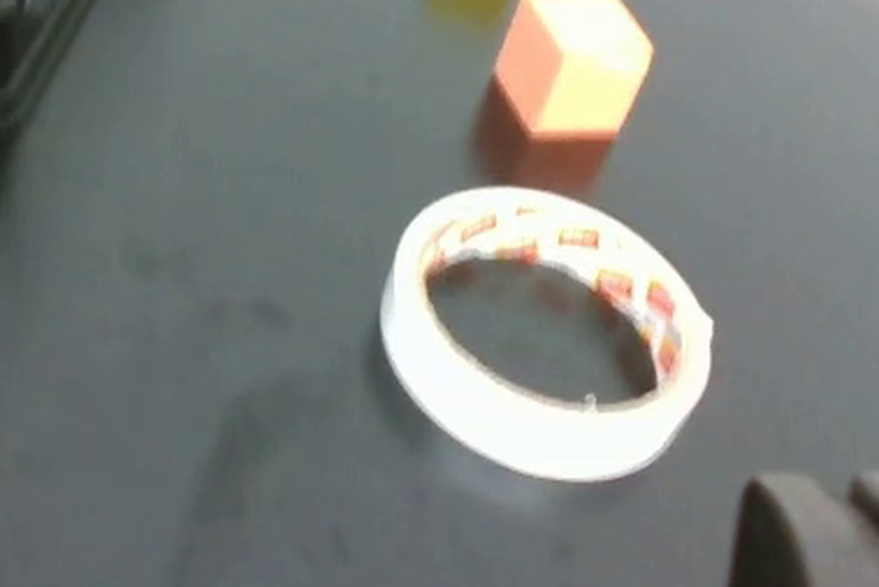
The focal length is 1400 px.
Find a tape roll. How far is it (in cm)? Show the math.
Position in the image: (543, 437)
Edge pixels: (400, 248), (685, 419)
Size in the image = sqrt((685 - 400)**2 + (419 - 248)**2) = 332 px
True size ~ 9.0 cm
Distance from the camera = focal length * true size / size in the image = 1400 * 9.0 / 332 = 38.0 cm
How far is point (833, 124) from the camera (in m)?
0.538
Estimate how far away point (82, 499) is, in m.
0.344
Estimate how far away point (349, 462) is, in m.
0.368
